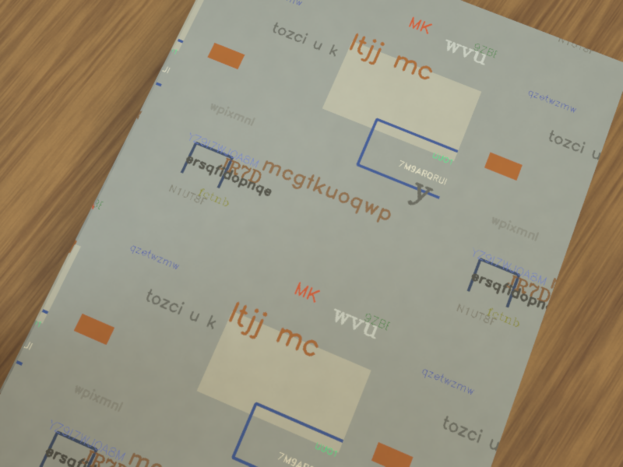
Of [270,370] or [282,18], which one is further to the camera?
[282,18]

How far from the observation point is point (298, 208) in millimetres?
209

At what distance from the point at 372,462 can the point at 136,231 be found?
95 mm

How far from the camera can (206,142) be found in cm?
21.3

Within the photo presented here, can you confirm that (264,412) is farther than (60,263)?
No

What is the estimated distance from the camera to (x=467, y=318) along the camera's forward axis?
0.20 m

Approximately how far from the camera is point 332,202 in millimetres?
209

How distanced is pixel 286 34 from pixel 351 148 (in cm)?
4.3

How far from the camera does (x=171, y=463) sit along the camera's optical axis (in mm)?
193

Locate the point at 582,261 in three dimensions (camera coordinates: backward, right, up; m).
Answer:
(-0.227, 0.088, -0.009)

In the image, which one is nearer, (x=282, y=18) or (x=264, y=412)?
(x=264, y=412)

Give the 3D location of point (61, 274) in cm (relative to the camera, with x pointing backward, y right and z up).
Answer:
(-20.4, -7.3, -1.2)

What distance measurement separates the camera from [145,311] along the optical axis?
202mm

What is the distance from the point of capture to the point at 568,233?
0.21 m

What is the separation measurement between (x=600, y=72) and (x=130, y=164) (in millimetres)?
149

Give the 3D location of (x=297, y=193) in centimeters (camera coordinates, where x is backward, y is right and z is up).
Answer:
(-21.0, -0.4, 1.2)

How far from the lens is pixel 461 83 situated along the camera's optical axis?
21.7 centimetres

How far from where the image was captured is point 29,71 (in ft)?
0.78

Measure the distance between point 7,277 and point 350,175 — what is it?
0.12m

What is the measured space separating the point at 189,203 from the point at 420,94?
0.258ft

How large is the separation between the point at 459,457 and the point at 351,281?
0.190ft
